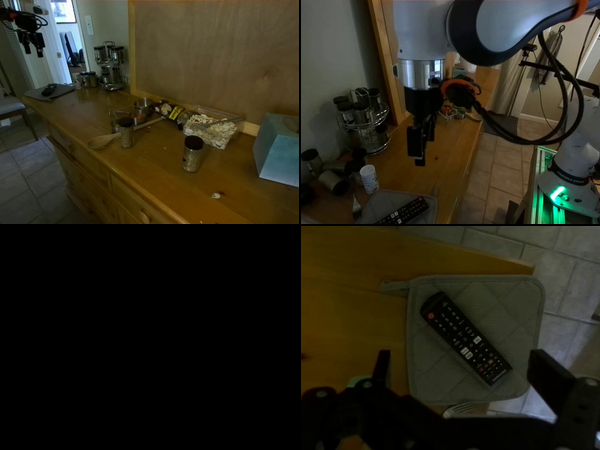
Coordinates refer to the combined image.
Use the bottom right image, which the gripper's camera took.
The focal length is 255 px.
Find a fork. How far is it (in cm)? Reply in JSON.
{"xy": [460, 408], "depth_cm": 43.4}
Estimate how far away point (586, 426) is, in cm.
8.2
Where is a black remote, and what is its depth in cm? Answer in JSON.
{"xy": [467, 342], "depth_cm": 37.1}
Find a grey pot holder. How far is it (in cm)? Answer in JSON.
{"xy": [509, 303], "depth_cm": 39.2}
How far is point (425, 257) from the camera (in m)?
0.360
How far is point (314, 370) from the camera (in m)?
0.385
